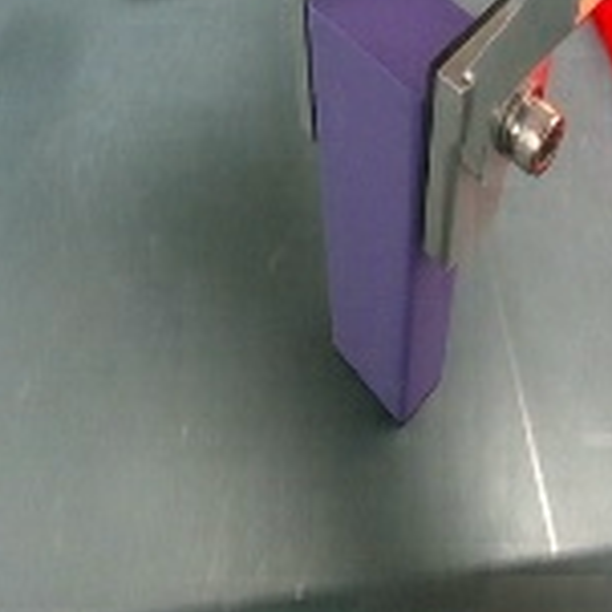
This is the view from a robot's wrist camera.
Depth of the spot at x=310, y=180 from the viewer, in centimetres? 23.9
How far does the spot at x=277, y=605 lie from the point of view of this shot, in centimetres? 17.2
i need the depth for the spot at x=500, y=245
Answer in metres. 0.220
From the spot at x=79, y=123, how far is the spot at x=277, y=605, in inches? 6.5
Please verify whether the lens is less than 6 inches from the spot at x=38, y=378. no
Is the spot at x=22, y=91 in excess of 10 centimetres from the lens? yes
